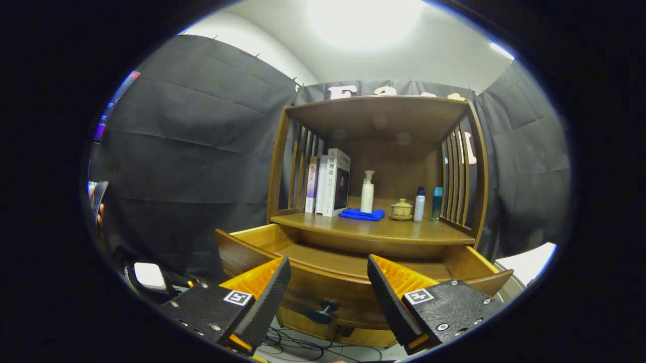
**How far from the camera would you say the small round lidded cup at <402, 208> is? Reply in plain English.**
The small round lidded cup at <402, 208> lies at roughly 20.2 inches from the camera.

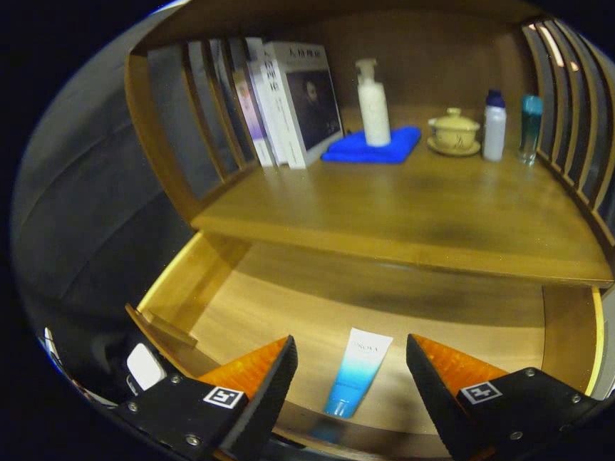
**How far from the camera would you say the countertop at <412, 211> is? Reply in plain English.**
The countertop at <412, 211> lies at roughly 8.7 inches from the camera.

